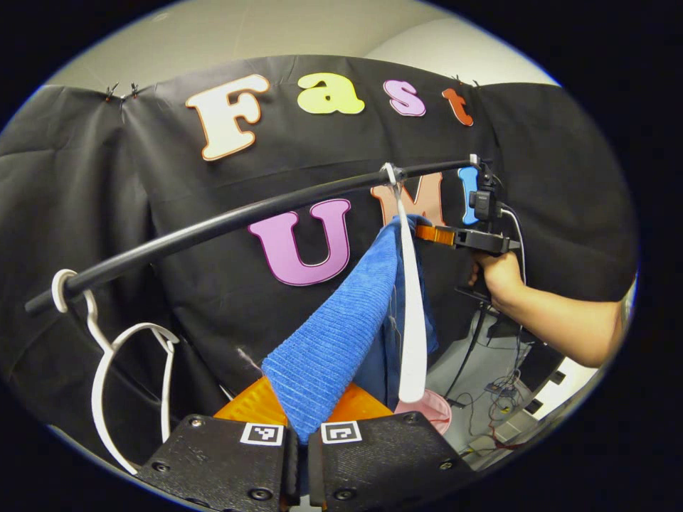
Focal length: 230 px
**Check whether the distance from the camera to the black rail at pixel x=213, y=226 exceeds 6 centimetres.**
yes

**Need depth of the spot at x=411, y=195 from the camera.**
75.6 centimetres

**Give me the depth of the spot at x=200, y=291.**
56.8 centimetres

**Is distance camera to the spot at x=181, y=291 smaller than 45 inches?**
yes

